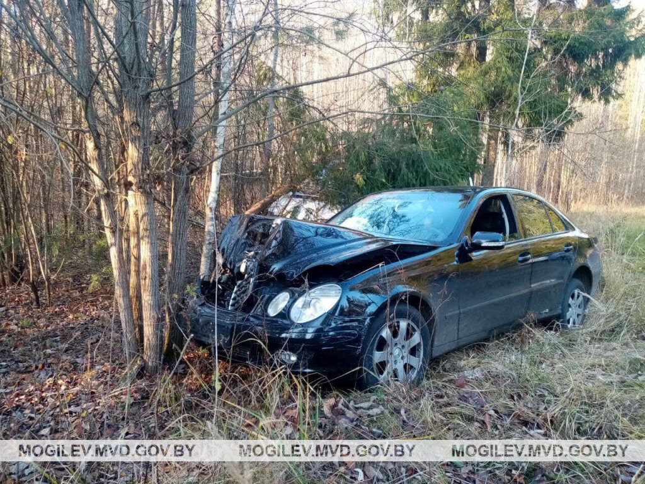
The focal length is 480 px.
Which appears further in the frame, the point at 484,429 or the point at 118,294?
the point at 118,294

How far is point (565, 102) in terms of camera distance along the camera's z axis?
10.6 metres

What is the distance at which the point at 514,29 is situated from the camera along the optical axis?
333 cm

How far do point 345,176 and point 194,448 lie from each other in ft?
18.0

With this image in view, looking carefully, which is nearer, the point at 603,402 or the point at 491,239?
the point at 603,402

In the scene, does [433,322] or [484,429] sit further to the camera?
[433,322]

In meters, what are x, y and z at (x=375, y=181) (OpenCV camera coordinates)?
(0.86, -1.00, 7.84)

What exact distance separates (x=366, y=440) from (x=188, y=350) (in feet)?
5.26

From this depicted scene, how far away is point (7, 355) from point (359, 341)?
3.29 meters

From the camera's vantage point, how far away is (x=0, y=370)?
3.92 m

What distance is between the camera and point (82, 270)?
22.8ft

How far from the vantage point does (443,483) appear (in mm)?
2309

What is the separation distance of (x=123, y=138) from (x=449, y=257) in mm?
2611

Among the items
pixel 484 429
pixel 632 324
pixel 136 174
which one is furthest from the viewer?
pixel 632 324

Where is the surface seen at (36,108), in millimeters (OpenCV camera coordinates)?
(-3348, -1562, 5605)

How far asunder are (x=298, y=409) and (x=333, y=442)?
26 cm

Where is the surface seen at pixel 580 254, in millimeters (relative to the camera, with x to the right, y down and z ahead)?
(2838, 142, 5262)

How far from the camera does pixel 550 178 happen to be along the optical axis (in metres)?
20.6

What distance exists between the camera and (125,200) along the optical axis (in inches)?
142

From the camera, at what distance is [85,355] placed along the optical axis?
4117mm

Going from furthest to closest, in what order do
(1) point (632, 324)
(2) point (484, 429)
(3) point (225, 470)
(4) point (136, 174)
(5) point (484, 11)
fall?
1. (1) point (632, 324)
2. (5) point (484, 11)
3. (4) point (136, 174)
4. (2) point (484, 429)
5. (3) point (225, 470)

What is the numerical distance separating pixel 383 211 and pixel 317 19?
6.13ft

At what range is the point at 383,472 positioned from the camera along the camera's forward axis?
94.7 inches
